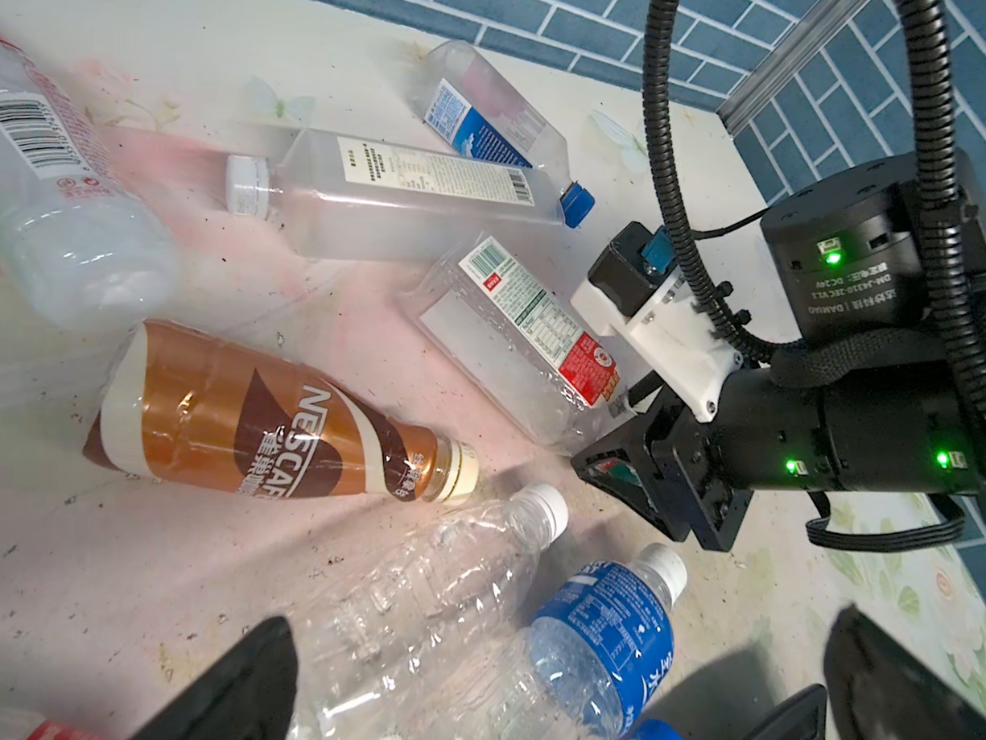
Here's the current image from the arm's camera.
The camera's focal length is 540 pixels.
What's the distance to the white bottle at pixel x=88, y=250 from the camera position in centimetres? Format: JSON
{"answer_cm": 22.1}
Find the left/right offset of the white bottle at pixel x=88, y=250 relative to the tips of the gripper. [centimetres] Format: JSON Count left as positive.
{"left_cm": 18.9}
What's the gripper-frame vertical offset between the gripper's line and the white bottle at pixel x=88, y=250 in centimetres? Format: JSON Positive means down.
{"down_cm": -1.4}
